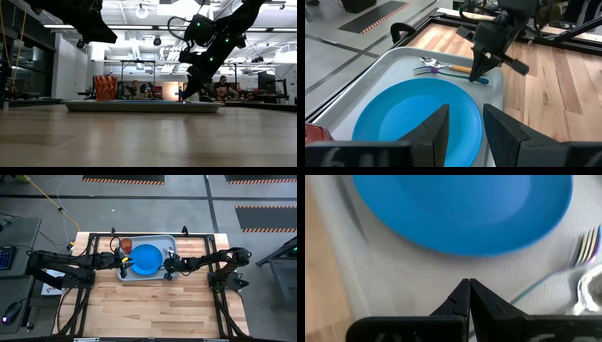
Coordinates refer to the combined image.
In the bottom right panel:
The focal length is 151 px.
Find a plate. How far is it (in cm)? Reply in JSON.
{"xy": [462, 207], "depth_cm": 16.9}
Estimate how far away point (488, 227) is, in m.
0.164
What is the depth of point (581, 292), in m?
0.150
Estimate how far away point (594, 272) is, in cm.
16.0
